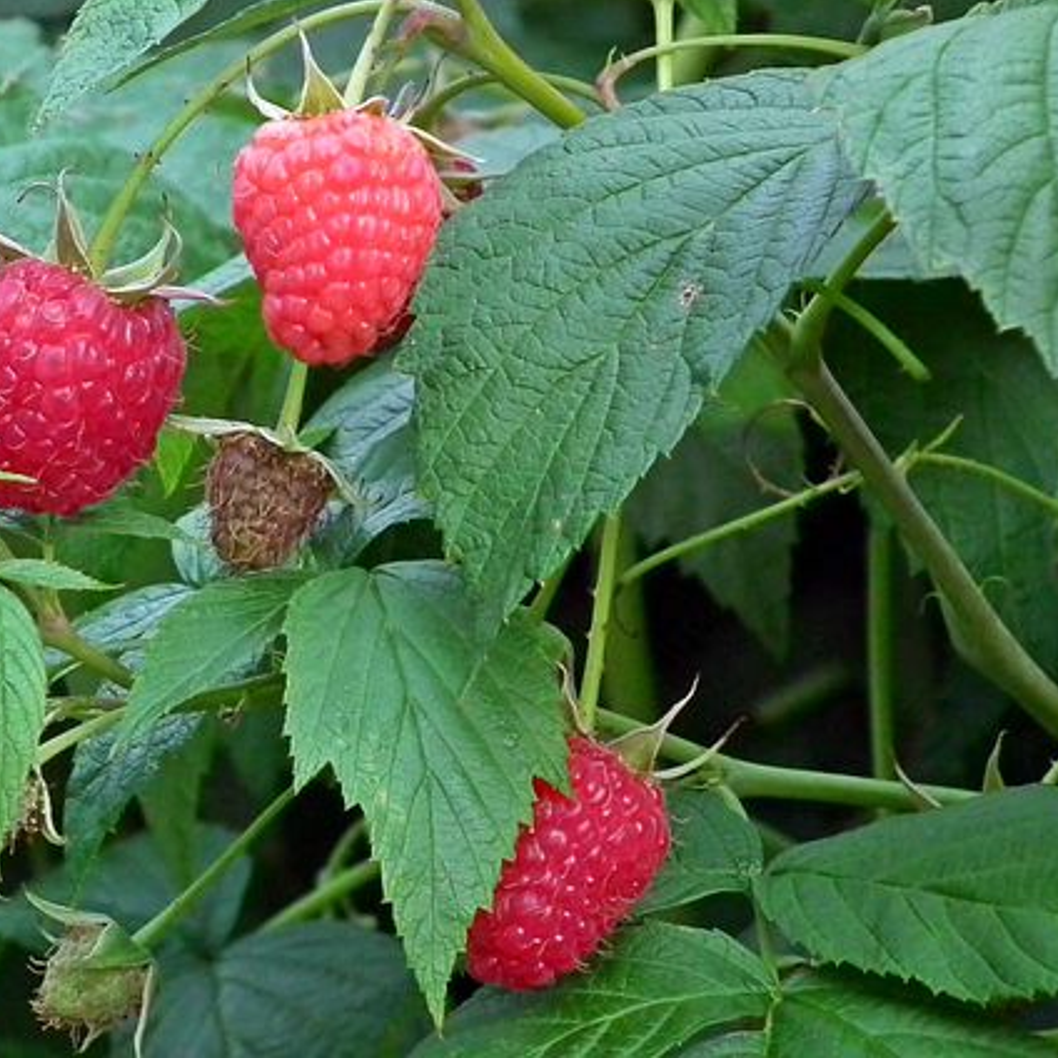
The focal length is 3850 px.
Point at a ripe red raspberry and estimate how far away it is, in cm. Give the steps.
Location: (572, 872)
Opposite edges: (497, 986), (635, 774)
Span in the image = sqrt((635 - 497)^2 + (986 - 774)^2) = 253 px
Physical span: about 2.2 cm
Distance from the camera = focal length * physical span / span in the image = 3850 * 2.2 / 253 = 33.5 cm
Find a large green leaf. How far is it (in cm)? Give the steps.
Location: (607, 308)
Opposite edges: (442, 522), (787, 78)
Span in the image = sqrt((787 - 442)^2 + (522 - 78)^2) = 562 px
Physical span: about 4.7 cm
Distance from the camera = focal length * physical span / span in the image = 3850 * 4.7 / 562 = 32.2 cm
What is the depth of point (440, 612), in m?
0.331
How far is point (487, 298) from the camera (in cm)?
32.4
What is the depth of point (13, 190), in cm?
45.0
